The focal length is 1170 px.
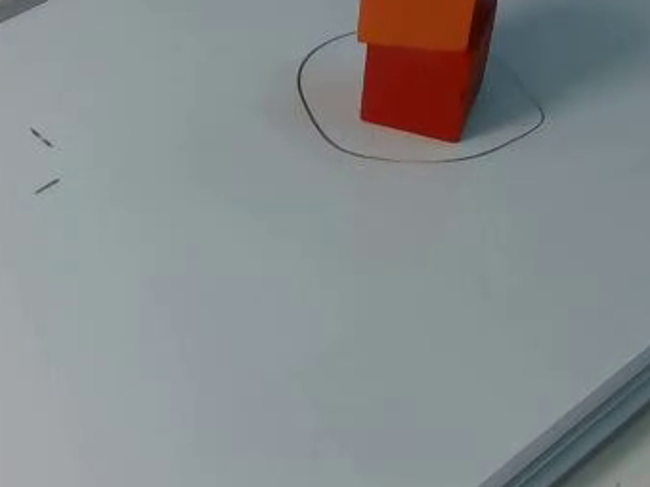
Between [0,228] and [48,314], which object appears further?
[0,228]

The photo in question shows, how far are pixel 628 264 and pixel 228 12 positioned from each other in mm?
257

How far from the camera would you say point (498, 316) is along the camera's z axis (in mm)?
497

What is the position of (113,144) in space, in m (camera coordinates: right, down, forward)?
(-0.102, -0.048, 0.565)

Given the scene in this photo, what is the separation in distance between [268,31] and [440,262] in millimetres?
183

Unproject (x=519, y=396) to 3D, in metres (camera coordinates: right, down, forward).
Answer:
(0.077, 0.061, 0.470)

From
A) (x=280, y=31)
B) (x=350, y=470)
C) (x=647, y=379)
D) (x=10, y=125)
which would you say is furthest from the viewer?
(x=280, y=31)

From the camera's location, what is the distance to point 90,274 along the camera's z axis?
0.508 m

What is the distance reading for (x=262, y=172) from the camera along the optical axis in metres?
0.553

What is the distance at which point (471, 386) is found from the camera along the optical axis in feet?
1.550

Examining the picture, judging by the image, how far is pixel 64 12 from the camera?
639 millimetres

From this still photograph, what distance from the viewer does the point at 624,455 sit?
18.00 inches

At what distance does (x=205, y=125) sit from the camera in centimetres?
57.5

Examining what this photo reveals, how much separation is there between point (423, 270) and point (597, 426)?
101mm

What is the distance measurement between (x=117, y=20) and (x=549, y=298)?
0.284 metres

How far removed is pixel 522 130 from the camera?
57.7cm

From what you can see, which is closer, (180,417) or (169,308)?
(180,417)

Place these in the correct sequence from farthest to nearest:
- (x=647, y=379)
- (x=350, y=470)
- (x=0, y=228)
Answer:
(x=0, y=228), (x=647, y=379), (x=350, y=470)

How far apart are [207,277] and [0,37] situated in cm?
20.9

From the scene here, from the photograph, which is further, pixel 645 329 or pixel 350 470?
pixel 645 329

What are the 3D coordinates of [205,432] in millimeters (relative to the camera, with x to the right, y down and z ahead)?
(-47, 74, 453)

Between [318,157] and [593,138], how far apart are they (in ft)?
0.437

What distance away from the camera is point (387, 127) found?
574 millimetres
